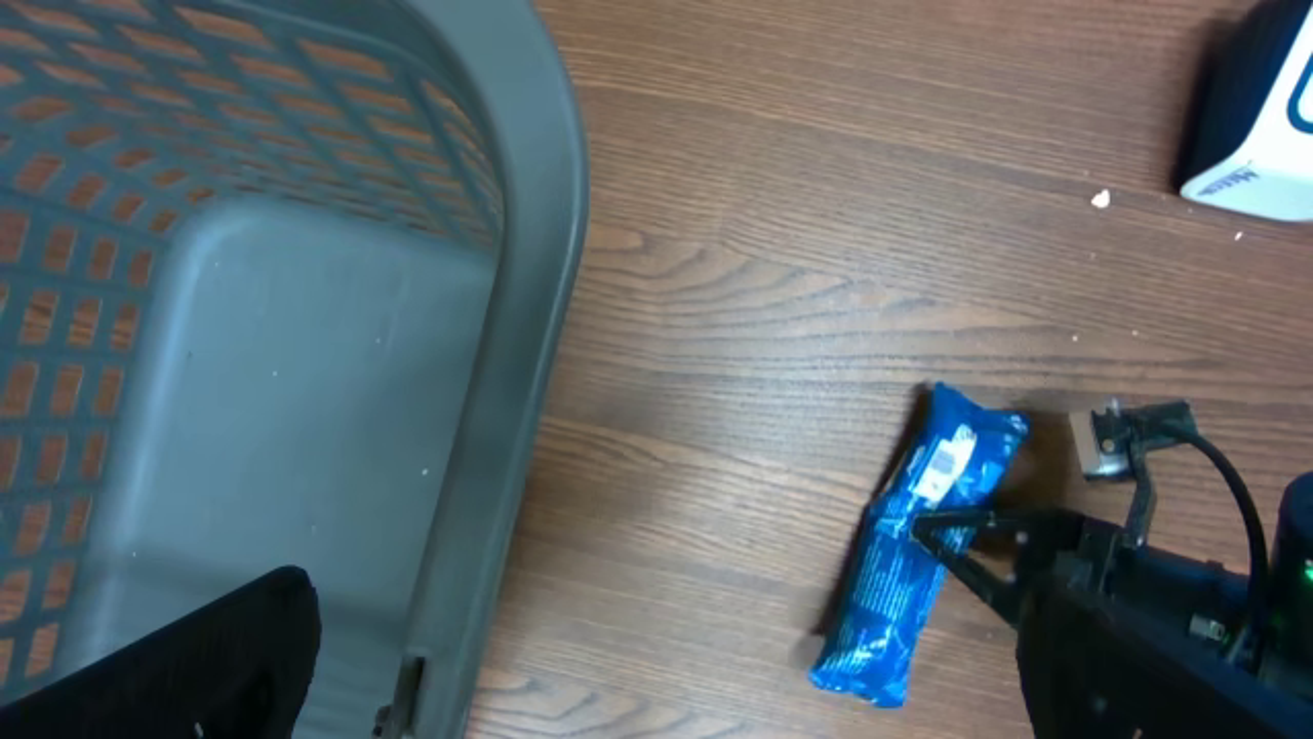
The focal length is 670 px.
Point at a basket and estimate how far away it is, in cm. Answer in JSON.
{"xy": [294, 167], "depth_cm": 32.9}
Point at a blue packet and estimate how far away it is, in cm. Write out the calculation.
Pixel: (969, 440)
Opposite edges: (845, 692), (976, 407)
Apparent span = √((976 - 845)² + (692 - 407)²) = 314 px
Real span ≈ 18.7 cm
Depth = focal length · real span / apparent span = 670 · 18.7 / 314 = 39.9 cm
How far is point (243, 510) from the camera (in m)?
0.412
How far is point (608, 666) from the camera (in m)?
0.414
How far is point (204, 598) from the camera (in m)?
0.410
